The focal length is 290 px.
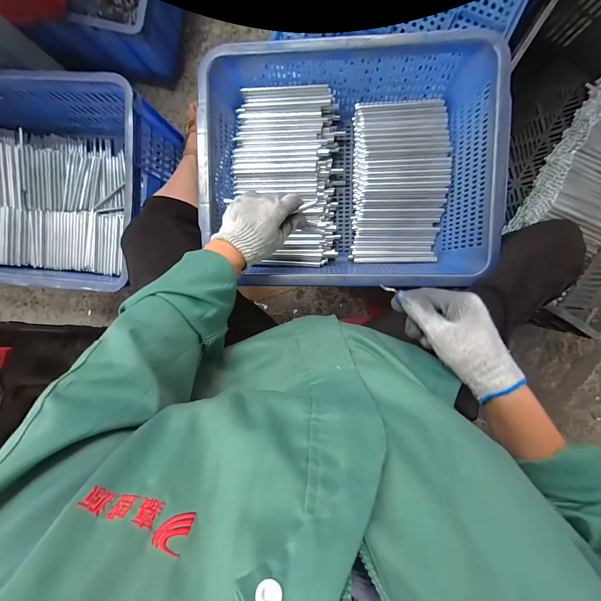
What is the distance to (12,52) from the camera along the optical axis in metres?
0.629

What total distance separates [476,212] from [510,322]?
0.578 ft

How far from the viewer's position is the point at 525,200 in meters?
0.723

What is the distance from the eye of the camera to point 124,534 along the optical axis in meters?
0.144

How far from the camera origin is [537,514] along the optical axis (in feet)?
0.560

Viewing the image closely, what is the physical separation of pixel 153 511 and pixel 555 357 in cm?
99.1

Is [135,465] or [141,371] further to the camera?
[141,371]

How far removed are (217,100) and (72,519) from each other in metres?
0.514

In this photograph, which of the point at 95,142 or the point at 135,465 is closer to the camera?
the point at 135,465

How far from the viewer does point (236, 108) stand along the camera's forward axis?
48.8cm

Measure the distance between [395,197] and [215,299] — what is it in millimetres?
381

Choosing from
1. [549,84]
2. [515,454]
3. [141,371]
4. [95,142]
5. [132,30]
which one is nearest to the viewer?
[141,371]

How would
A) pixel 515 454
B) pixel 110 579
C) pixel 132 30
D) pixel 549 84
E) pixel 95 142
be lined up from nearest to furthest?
pixel 110 579, pixel 515 454, pixel 132 30, pixel 549 84, pixel 95 142

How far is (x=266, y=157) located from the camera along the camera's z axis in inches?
19.78

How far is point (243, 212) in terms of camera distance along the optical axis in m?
0.383

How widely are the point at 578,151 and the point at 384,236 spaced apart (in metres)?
0.504

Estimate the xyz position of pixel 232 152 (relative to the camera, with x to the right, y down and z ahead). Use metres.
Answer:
(-0.117, -0.255, 0.500)

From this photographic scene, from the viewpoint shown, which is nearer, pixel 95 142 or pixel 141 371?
pixel 141 371

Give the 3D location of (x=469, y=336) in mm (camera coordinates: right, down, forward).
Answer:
(166, 36, 286)

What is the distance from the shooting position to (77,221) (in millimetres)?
763

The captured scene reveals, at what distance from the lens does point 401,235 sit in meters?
0.542

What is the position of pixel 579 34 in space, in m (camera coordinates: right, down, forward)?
(0.600, -0.574, 0.628)

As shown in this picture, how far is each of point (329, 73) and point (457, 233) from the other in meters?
0.367
